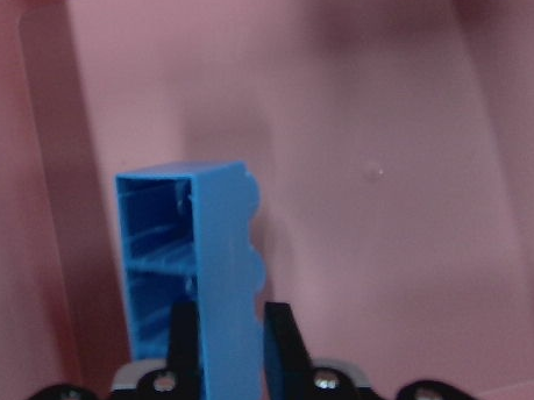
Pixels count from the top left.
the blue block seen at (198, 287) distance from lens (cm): 18
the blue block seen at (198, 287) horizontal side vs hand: left
